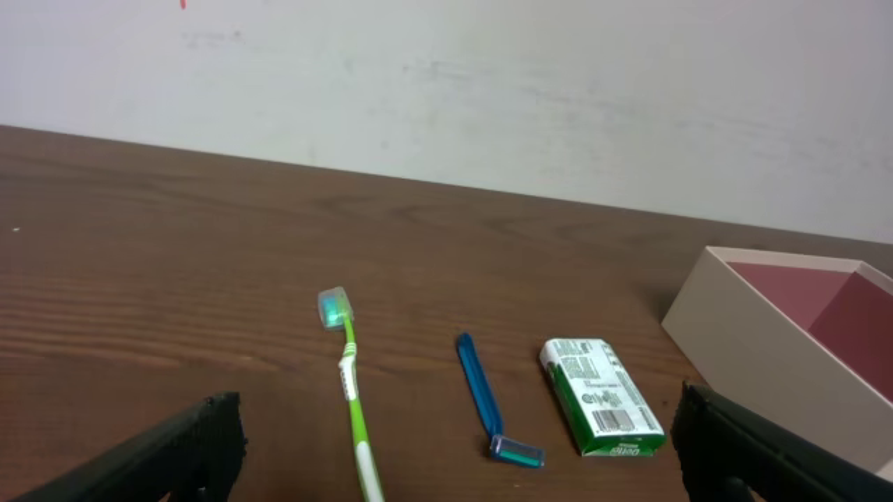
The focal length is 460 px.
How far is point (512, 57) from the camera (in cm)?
54.1
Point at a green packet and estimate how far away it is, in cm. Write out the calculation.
Pixel: (616, 427)
Opposite edges: (570, 339), (628, 455)
Span in the image = sqrt((628 - 570)**2 + (455 - 339)**2) = 130 px
Physical span ~ 8.7 cm
Depth = focal length * physical span / span in the image = 460 * 8.7 / 130 = 30.8 cm
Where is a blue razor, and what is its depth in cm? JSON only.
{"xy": [512, 452], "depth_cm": 27.3}
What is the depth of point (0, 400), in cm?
24.7
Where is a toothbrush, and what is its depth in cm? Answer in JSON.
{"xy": [336, 313], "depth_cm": 34.5}
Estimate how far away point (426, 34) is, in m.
0.515
